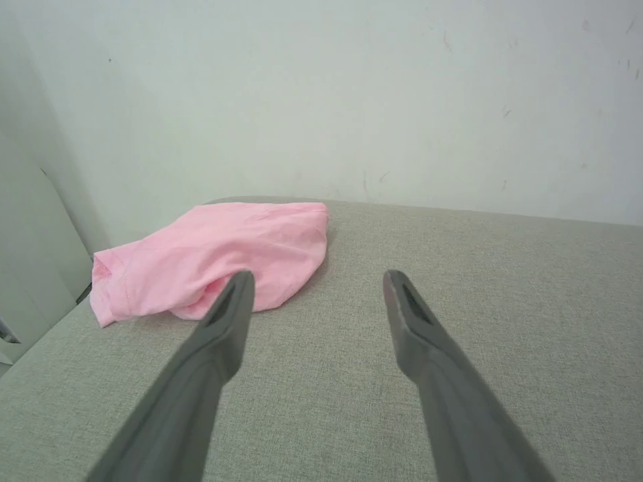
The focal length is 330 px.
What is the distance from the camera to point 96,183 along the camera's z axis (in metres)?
0.830

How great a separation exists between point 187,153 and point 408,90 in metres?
0.475

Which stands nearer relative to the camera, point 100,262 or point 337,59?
point 100,262

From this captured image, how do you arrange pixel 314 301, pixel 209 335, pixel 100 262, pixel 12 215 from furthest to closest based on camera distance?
pixel 12 215 > pixel 100 262 > pixel 314 301 > pixel 209 335

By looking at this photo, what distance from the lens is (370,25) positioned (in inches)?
20.31

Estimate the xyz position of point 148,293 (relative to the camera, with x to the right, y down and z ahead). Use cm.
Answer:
(-15.2, 4.6, 29.5)

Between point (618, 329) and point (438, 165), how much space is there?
40.9 centimetres

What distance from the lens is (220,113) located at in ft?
2.152

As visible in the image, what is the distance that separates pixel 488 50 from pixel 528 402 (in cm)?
50.5

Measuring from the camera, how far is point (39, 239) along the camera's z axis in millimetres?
775

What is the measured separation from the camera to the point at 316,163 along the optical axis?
0.669 metres

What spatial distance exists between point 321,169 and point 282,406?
1.665 ft

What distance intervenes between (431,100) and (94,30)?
64.7cm

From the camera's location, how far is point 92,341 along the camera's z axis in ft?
1.024

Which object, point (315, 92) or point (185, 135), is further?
point (185, 135)

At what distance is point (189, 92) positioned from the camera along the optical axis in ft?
2.116

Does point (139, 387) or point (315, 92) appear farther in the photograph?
point (315, 92)

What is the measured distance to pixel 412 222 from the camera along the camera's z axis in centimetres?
44.4

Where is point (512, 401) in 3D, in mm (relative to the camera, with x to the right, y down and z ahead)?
(132, 112, 227)

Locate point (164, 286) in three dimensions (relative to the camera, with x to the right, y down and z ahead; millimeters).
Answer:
(-137, 40, 292)

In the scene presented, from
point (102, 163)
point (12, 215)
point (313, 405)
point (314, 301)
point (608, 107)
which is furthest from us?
point (102, 163)

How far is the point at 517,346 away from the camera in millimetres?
260

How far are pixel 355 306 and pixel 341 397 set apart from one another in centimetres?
8.5
